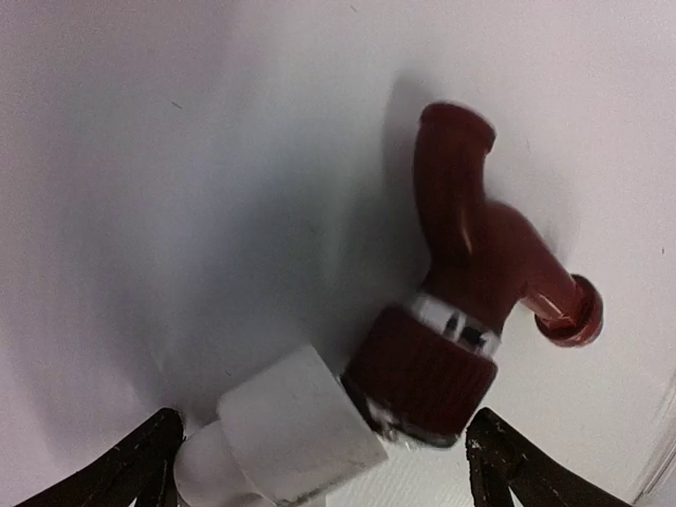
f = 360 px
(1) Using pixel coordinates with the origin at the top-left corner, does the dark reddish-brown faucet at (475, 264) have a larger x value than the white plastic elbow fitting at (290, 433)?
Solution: yes
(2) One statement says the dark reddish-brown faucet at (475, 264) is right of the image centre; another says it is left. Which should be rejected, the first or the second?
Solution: the second
